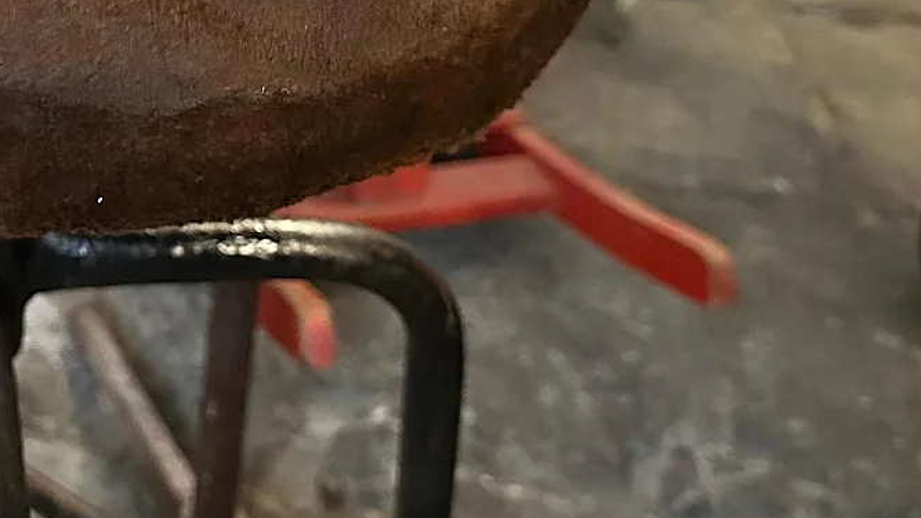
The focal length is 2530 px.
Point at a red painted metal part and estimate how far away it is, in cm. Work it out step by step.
Pixel: (501, 195)
Edges: (265, 286), (714, 238)
Apparent span = sqrt((714 - 265)^2 + (286 - 238)^2) = 452 px
True span: about 22.9 cm
Distance from the camera = focal length * true span / apparent span = 2530 * 22.9 / 452 = 128.2 cm
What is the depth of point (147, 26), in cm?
58.3
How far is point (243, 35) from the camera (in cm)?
59.1
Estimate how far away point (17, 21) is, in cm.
58.0
